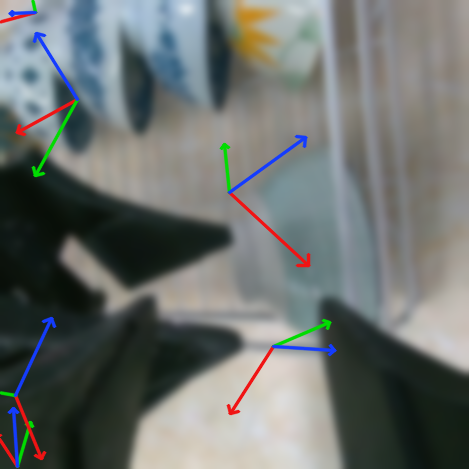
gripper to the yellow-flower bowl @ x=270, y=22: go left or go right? right
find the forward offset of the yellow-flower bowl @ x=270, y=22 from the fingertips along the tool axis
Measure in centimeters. around 13.5 cm
